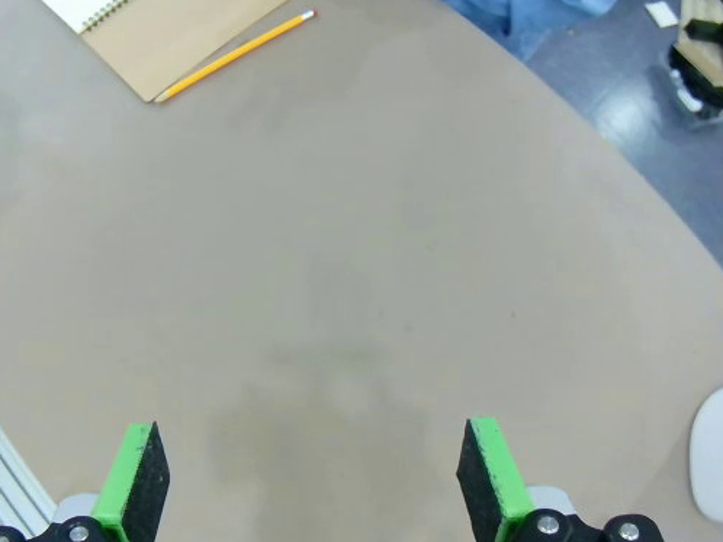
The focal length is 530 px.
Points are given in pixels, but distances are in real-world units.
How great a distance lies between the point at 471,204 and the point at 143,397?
318mm

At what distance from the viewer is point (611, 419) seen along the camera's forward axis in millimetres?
410

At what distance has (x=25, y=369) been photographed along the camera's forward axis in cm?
38.7

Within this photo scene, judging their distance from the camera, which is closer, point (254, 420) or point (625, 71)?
point (254, 420)

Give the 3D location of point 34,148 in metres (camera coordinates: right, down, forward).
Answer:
(-0.318, -0.122, 0.437)

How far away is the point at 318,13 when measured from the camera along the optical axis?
1.607 ft

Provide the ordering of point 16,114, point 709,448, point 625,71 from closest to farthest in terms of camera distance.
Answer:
point 709,448, point 16,114, point 625,71

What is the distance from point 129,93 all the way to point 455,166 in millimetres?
315

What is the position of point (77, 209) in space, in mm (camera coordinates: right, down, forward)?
(-254, -56, 425)

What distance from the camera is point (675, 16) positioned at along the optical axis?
167.6 cm

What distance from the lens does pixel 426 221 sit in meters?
0.441

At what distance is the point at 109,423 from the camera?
1.255 ft

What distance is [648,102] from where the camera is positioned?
61.03 inches

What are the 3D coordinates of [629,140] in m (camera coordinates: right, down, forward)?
(0.859, -0.416, 1.504)

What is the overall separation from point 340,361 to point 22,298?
288 millimetres

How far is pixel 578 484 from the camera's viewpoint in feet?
1.294

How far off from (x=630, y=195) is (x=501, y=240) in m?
0.151

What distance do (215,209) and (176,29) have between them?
20.9cm

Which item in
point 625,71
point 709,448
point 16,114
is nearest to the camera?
point 709,448

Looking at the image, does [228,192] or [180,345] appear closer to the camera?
[180,345]

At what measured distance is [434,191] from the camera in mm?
449

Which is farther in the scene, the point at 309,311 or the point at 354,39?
the point at 354,39

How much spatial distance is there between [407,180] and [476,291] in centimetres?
11.1
